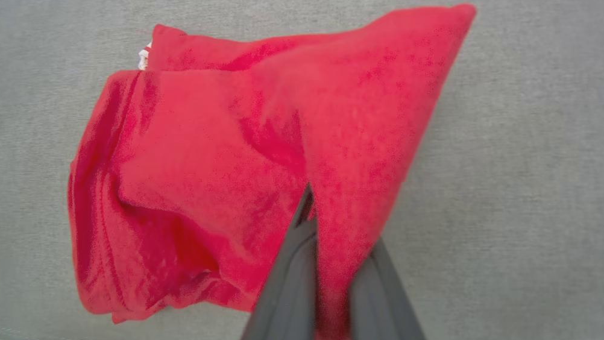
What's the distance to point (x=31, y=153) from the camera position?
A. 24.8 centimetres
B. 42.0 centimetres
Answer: A. 24.8 centimetres
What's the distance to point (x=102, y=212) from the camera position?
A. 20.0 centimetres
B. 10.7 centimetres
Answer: A. 20.0 centimetres
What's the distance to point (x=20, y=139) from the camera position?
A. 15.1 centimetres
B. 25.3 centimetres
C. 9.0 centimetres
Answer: B. 25.3 centimetres
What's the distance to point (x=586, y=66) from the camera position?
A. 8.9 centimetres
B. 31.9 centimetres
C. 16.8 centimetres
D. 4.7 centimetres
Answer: C. 16.8 centimetres
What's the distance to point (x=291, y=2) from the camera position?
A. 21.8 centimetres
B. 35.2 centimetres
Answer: A. 21.8 centimetres
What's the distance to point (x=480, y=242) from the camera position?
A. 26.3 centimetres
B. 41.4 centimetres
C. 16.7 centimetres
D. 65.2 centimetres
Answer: C. 16.7 centimetres
